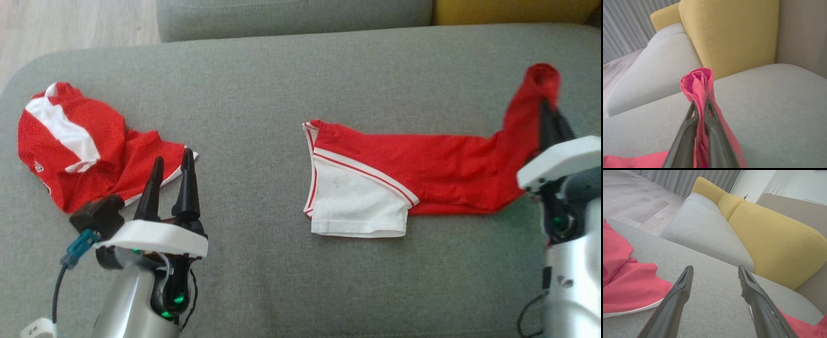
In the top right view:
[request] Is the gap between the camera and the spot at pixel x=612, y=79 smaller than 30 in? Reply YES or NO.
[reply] NO
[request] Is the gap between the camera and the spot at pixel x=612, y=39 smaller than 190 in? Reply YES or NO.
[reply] YES
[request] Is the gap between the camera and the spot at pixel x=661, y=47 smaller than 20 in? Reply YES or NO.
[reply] NO
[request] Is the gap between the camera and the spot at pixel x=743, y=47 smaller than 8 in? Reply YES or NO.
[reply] NO
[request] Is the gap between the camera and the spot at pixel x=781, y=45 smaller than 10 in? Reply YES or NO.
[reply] NO
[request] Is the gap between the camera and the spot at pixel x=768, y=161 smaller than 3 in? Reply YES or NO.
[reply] NO
